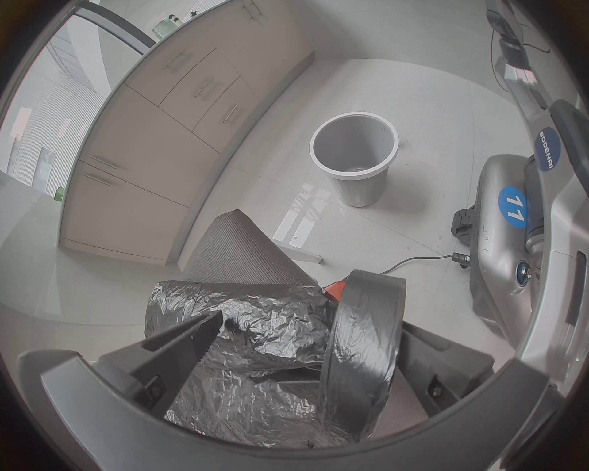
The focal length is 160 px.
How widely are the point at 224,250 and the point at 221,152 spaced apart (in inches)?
37.12

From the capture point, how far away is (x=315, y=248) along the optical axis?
1.941 feet

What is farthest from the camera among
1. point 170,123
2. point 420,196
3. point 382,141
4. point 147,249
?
point 147,249

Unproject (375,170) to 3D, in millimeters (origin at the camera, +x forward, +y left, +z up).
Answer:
(314, -181, 146)

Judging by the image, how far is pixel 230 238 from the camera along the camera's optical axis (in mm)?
163

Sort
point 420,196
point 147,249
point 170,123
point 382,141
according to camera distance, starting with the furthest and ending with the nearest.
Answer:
point 147,249, point 170,123, point 420,196, point 382,141

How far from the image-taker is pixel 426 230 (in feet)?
1.435

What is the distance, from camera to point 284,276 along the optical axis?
13.5 centimetres

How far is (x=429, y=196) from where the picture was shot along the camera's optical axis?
0.451 meters

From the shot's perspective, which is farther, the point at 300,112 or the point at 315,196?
the point at 300,112

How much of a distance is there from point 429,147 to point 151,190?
4.278 ft

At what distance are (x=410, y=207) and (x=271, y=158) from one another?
2.315 feet

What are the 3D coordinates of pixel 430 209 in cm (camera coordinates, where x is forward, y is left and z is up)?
(44.2, -47.3, 9.1)

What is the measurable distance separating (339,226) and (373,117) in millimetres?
369

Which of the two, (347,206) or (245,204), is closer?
(347,206)

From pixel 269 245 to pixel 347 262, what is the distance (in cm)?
43.2

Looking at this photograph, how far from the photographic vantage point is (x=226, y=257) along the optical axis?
155 mm

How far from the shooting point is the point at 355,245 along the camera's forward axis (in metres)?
0.530

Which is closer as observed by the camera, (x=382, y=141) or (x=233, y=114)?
(x=382, y=141)

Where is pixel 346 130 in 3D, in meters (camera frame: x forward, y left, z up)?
(0.420, -0.161, 0.324)

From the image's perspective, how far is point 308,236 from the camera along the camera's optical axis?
615 millimetres

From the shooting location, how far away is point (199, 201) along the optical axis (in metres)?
0.930

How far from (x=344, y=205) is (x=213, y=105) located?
2.827 feet
